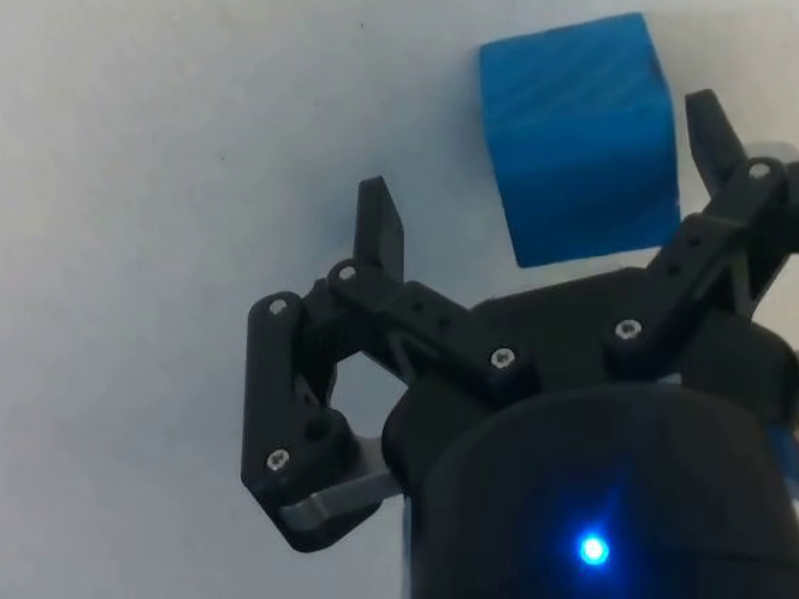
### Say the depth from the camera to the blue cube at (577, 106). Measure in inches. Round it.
9 inches

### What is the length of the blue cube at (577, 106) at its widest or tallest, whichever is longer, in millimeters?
68 millimeters

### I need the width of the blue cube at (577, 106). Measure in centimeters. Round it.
5 centimeters

